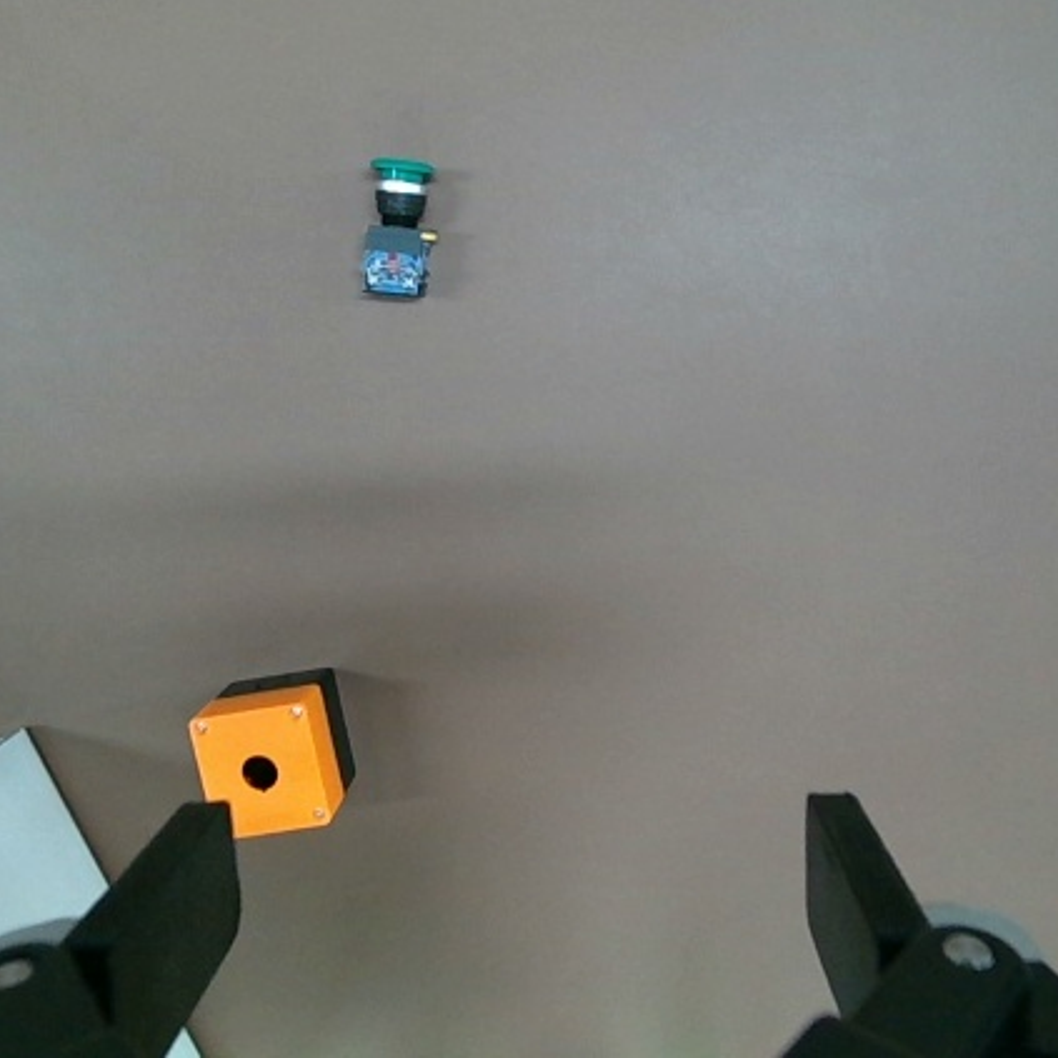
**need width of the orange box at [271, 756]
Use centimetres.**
Looks like 8.6 centimetres.

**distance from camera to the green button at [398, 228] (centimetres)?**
The green button at [398, 228] sits about 56.7 centimetres away.

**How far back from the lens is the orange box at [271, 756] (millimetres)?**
577 millimetres.

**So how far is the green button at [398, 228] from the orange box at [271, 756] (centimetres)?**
Close to 32.3 centimetres.

